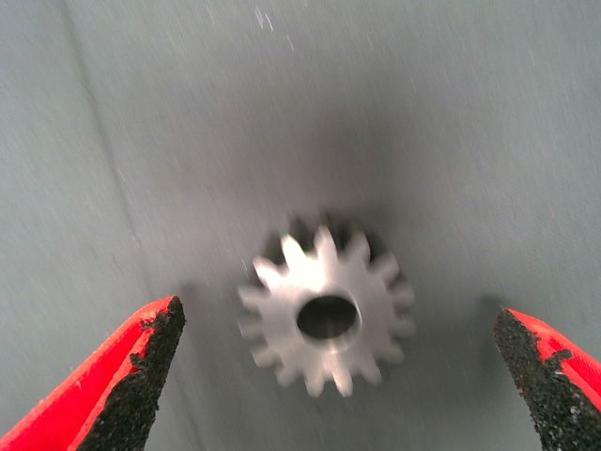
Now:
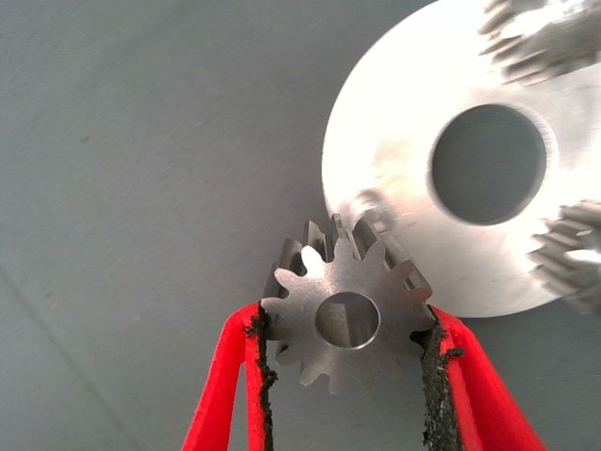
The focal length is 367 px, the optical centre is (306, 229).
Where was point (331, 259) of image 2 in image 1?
moved
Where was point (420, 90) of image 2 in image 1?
out of view
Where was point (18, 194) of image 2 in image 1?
out of view
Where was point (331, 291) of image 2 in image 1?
moved
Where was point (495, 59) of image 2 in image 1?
out of view
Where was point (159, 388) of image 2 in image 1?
[244, 168]
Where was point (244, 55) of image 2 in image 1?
out of view
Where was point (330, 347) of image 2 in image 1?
moved
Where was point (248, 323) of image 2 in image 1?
on the gripper
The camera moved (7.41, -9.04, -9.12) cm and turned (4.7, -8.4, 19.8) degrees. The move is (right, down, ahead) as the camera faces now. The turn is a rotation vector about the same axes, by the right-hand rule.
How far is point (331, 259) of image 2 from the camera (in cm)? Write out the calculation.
Match in image 1: it moved, so can't triangulate
Estimated depth ≈ 8.6 cm
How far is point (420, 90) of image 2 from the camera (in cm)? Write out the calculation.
Match in image 1: out of view, so can't triangulate
Estimated depth ≈ 15.5 cm
